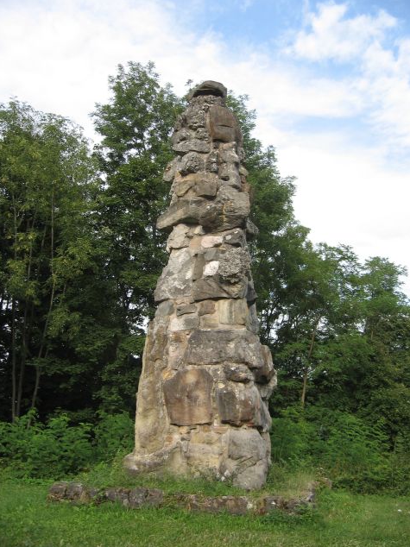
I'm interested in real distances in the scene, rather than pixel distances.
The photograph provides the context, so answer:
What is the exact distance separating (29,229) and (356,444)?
1097 cm

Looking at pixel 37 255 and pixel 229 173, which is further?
pixel 37 255

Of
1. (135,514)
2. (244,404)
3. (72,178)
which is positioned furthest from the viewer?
(72,178)

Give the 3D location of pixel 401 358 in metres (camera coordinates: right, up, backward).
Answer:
(6.11, -2.64, -17.45)

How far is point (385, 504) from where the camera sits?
8231 millimetres

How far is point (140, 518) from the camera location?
221 inches

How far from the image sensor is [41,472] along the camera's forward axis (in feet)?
32.0

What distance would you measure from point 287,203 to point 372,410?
6787mm

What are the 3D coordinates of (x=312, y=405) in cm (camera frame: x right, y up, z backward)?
(308, -378, -1603)

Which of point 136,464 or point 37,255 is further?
point 37,255

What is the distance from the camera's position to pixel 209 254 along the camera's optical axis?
776cm

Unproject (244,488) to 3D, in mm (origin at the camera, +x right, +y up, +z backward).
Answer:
(458, -2482, -6477)

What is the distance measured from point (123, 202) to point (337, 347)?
7.45 metres

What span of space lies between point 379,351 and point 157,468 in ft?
38.2

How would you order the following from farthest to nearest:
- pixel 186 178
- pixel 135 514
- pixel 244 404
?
pixel 186 178 → pixel 244 404 → pixel 135 514

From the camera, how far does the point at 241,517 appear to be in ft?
18.7

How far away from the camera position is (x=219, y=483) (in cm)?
639

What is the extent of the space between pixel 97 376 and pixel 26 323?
258 centimetres

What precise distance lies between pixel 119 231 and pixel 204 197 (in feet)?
29.8

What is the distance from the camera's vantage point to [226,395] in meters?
6.87

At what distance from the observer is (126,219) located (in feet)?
53.2

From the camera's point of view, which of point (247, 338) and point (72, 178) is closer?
point (247, 338)

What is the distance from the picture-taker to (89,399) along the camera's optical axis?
54.7ft
